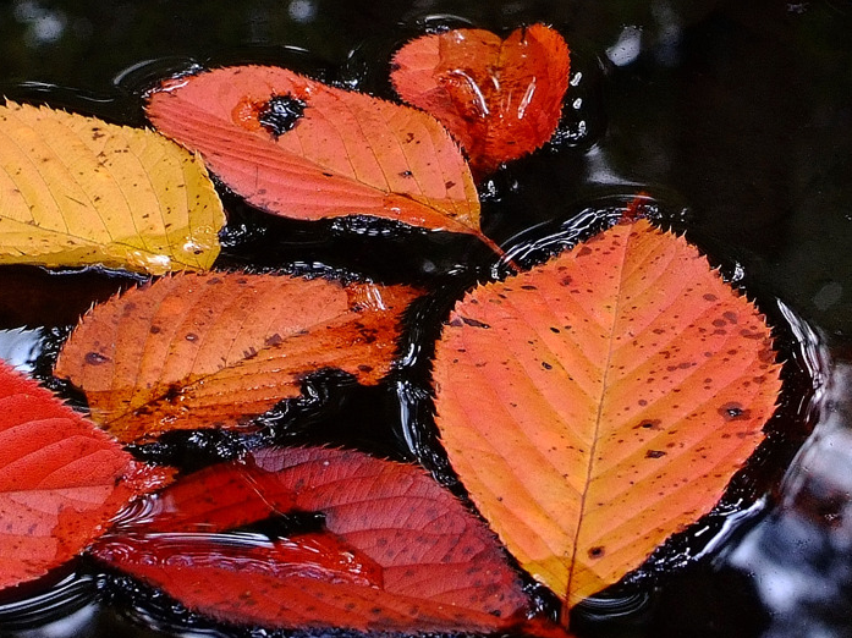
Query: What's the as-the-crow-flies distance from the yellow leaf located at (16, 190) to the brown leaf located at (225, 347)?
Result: 5.7cm or so.
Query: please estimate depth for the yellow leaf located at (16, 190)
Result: Close to 33.6cm.
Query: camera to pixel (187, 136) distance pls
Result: The depth is 34.9cm.
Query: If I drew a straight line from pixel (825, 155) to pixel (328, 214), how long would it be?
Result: Close to 10.4cm.
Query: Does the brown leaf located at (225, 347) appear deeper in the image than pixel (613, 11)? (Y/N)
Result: N
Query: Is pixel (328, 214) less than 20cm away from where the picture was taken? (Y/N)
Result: N
